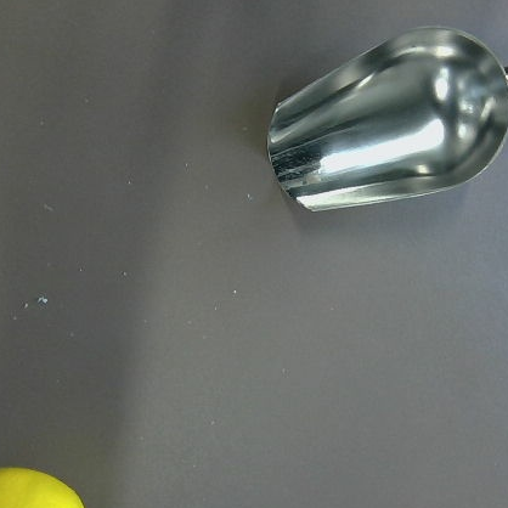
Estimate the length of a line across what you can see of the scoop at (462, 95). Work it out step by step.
Real size ≈ 8.8 cm
Edge pixels: (434, 28), (490, 163)
Size in the image = √((490 − 434)² + (163 − 28)²) = 146 px
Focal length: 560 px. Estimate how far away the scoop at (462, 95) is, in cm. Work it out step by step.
Depth = focal length × real size / size in the image = 560 × 8.8 / 146 = 33.8 cm
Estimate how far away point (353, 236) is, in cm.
37.4
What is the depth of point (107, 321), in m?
0.357
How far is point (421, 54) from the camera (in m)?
0.340
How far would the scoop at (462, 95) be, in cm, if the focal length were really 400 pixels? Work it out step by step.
Depth = focal length × real size / size in the image = 400 × 8.8 / 146 = 24.1 cm
